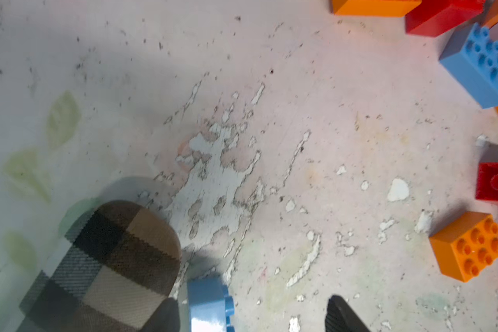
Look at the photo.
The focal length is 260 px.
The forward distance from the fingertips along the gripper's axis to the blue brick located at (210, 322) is 1.0 inches.
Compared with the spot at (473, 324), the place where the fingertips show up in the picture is higher.
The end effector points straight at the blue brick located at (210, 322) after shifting 0.9 inches left and 2.1 inches down.
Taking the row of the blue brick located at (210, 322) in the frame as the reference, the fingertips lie above it.
